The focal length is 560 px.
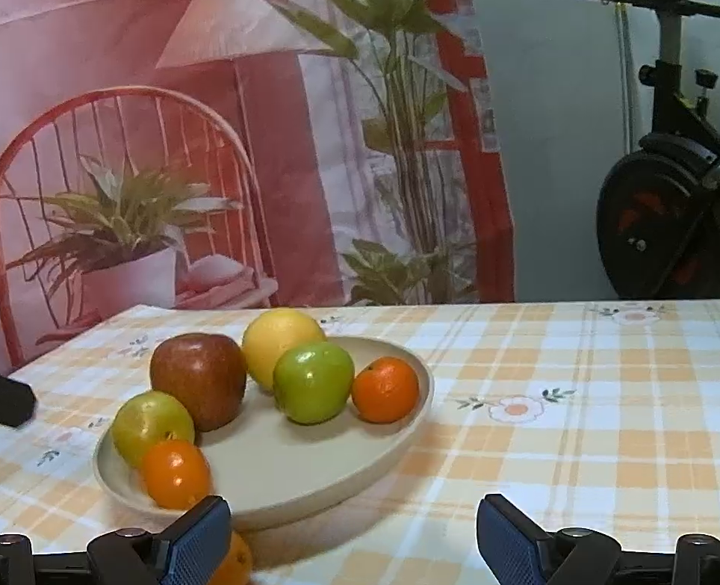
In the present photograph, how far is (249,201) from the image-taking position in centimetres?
83.9

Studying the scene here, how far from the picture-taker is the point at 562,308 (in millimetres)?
450

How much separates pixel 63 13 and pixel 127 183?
0.924 feet

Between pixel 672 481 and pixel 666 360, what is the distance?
5.16 inches

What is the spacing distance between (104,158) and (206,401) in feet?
1.787

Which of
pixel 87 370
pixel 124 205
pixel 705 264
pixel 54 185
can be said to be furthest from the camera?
pixel 705 264

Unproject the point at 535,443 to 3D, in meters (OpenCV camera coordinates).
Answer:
(0.090, 0.075, 0.266)

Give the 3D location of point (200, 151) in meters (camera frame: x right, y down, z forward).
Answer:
(-0.232, -0.213, 0.784)

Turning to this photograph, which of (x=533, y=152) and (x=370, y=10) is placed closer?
(x=370, y=10)

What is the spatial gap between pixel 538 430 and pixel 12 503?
1.068 ft

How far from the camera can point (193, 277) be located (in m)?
0.809

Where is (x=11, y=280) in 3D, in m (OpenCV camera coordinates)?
(-0.483, -0.033, 0.671)

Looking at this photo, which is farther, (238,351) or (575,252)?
(575,252)

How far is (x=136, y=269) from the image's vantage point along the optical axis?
0.761m

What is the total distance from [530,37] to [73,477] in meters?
1.536

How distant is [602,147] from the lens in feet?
4.940

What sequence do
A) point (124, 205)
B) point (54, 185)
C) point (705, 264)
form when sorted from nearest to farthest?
point (54, 185)
point (124, 205)
point (705, 264)

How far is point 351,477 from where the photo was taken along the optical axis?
0.226 meters

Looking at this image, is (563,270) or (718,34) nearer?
(718,34)

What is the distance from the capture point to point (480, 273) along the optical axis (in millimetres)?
1076

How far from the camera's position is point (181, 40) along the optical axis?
28.95 inches

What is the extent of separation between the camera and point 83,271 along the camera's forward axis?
0.722 meters

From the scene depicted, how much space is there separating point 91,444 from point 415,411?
0.232 metres
